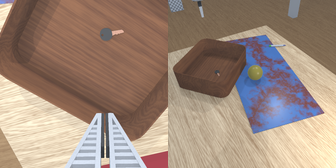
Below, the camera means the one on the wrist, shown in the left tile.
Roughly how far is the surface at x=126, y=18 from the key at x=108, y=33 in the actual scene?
~4.0 cm
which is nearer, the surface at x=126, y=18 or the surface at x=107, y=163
The surface at x=126, y=18
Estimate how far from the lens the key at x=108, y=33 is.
~35.8 cm
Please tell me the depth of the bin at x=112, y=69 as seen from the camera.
~38.4 cm
